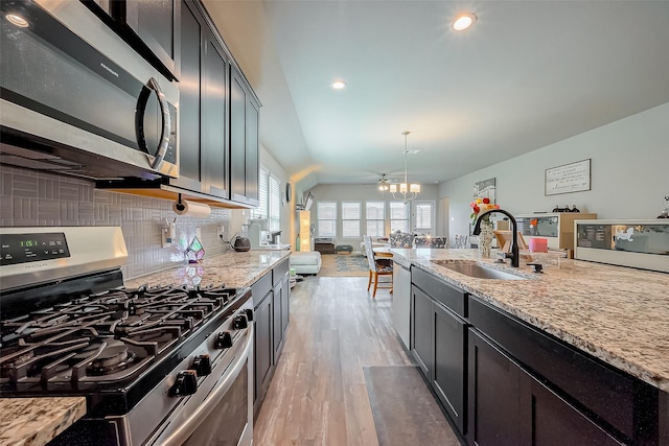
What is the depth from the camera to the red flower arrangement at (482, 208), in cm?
226.2
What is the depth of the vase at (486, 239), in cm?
233.0
